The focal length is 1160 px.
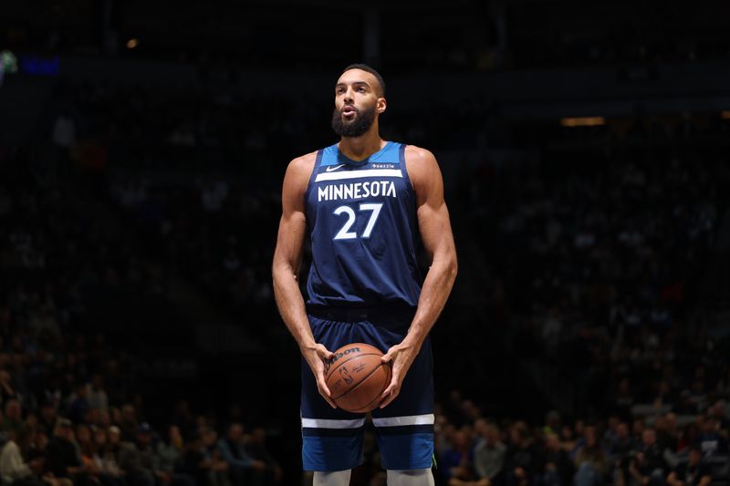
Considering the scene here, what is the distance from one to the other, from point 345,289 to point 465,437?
40.5 ft

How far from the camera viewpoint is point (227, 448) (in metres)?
18.0

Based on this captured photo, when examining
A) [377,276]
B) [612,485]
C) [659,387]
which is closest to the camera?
[377,276]

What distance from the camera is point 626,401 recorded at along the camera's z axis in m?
19.9

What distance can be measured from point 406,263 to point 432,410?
2.45ft

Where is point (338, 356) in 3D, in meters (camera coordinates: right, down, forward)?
(-0.13, 0.53, 5.49)

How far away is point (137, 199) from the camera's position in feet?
87.3

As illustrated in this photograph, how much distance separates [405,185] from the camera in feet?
19.2

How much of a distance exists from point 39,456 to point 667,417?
330 inches

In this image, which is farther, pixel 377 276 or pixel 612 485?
pixel 612 485

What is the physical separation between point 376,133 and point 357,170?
233 millimetres

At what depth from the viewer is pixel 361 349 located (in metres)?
5.49

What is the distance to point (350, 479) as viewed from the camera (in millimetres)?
6105

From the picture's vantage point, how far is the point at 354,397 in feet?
17.7

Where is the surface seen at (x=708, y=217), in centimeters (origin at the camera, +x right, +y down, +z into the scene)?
(751, -56, 2547)

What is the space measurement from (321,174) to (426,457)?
4.97ft

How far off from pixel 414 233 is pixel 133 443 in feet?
36.5

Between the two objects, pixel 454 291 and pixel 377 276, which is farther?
pixel 454 291

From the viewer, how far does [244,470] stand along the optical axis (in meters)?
17.8

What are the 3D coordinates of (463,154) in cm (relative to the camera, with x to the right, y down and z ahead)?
(268, -242, 3186)

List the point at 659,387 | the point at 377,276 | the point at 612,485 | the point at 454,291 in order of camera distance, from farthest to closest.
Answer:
the point at 454,291 > the point at 659,387 > the point at 612,485 > the point at 377,276

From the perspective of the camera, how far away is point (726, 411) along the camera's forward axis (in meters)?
16.7

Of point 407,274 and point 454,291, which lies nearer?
point 407,274
